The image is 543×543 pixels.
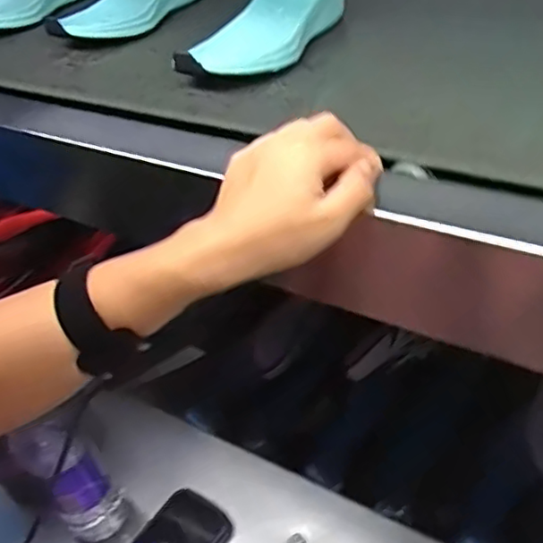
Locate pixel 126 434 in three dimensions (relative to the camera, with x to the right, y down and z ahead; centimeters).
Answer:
(-17.6, 19.9, 79.2)

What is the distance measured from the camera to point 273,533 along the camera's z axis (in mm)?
670

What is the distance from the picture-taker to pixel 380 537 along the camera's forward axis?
647 millimetres

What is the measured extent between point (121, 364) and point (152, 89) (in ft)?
1.320

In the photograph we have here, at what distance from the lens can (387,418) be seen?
79.8 centimetres

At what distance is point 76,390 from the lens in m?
0.393

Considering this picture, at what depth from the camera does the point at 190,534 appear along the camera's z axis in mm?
686

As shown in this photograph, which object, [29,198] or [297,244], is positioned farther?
[29,198]

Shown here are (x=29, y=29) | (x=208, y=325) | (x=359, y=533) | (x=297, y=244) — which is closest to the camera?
(x=297, y=244)

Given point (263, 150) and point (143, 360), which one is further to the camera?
point (143, 360)

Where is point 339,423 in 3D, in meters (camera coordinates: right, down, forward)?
(0.087, 0.193, 0.804)

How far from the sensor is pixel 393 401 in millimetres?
803

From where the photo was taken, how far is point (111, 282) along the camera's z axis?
1.189 feet

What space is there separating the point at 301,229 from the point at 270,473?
45.6 cm

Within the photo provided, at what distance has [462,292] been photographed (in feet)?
2.406

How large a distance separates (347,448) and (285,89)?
47.8 cm

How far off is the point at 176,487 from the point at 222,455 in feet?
0.204

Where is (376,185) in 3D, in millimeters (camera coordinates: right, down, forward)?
(63, -51, 371)

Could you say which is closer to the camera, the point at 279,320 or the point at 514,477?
the point at 514,477

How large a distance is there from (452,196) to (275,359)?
0.553 m

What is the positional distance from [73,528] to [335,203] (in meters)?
0.528

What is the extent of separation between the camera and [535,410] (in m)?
0.742

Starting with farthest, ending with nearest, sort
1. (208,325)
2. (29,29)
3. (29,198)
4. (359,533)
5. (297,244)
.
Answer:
(29,198)
(208,325)
(29,29)
(359,533)
(297,244)
